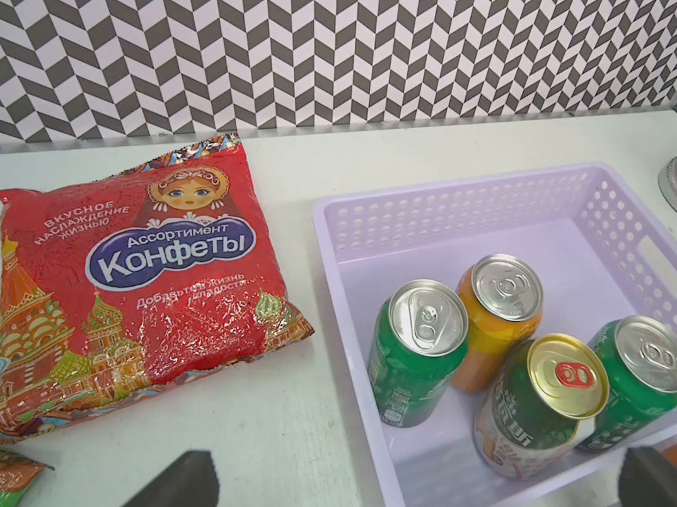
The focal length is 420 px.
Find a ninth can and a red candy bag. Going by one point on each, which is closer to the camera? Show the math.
Ninth can: pixel (418, 351), depth ≈ 27.5 cm
Red candy bag: pixel (140, 279), depth ≈ 33.2 cm
Comparison: 27.5 < 33.2
Closer to the camera: ninth can
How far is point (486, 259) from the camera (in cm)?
33.0
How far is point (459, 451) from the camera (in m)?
0.34
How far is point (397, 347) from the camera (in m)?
0.28
